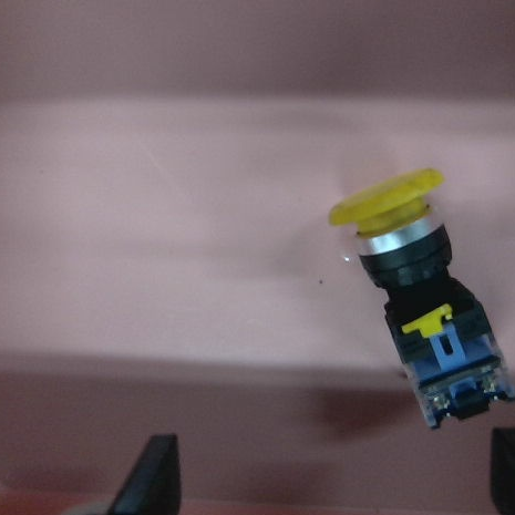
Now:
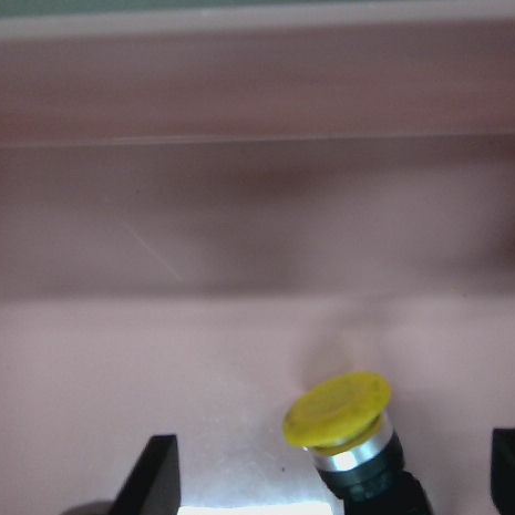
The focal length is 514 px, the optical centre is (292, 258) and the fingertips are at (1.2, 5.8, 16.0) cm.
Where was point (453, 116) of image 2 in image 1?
out of view
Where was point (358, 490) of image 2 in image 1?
[406, 271]
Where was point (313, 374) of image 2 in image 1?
[357, 181]
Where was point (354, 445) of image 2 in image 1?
[405, 224]
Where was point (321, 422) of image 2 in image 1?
[373, 197]
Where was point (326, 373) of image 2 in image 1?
[371, 180]
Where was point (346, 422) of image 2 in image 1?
[401, 192]
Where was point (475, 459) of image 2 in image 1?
out of view
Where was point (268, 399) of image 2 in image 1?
[310, 206]
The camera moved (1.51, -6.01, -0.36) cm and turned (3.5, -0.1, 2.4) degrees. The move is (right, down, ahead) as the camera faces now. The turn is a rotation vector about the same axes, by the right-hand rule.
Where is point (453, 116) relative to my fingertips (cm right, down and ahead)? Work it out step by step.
Match in image 1: out of view, so can't triangulate
Depth by eye ≈ 14.9 cm
Right of the camera = (x - centre x) * depth / focal length = (453 - 292) * 14.9 / 514 = 4.7 cm
Down from the camera = (y - centre y) * depth / focal length = (116 - 258) * 14.9 / 514 = -4.1 cm
From the fingertips = (right, down, depth) - fingertips = (4.7, -4.1, 14.9) - (1.2, 5.8, 16.0) = (3.5, -9.9, -1.1) cm
Would closing now pinch that exact spot? no
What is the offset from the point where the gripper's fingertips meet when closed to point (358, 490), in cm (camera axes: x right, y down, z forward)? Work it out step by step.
Match in image 1: (406, 271)
Lens distortion: small
With the camera's turn undone = (406, 271) rotated by (-3.5, 0.1, -2.4) degrees = (408, 298)
Disparity in y = 298 - 490 = -192 px
Pixels from centre = 298 - 258 = 40 px
Depth = (focal length * move down - pixels from centre * move ahead) / disparity = (514 * (-6.01) - 40 * (-0.36)) / (-192) = (-3089.14 - (-14.4)) / (-192) = -3074.74 / (-192) = 16.0 cm
Right of the camera = (x - centre x) * depth / focal length = (358 - 292) * 16.0 / 514 = 2.1 cm
Down from the camera = (y - centre y) * depth / focal length = (490 - 258) * 16.0 / 514 = 7.2 cm
From the fingertips = (right, down, depth) - fingertips = (2.1, 7.2, 16.0) - (1.2, 5.8, 16.0) = (0.9, 1.4, 0.0) cm
Would closing now pinch that exact spot? maybe
